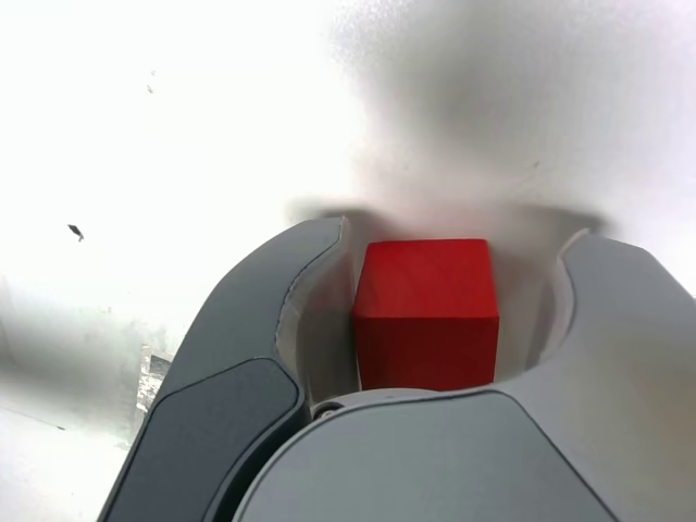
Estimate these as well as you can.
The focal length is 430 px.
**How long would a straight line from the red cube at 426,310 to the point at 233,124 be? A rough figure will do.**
Roughly 3 in in a straight line.

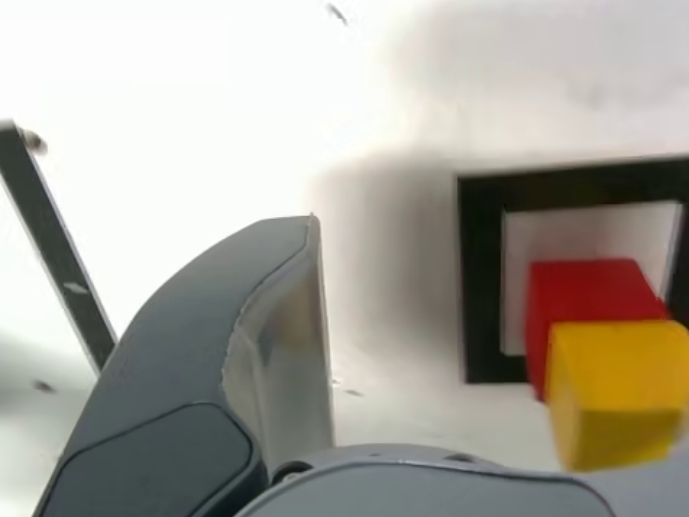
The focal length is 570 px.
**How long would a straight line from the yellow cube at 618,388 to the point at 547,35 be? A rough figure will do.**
Roughly 4 in in a straight line.

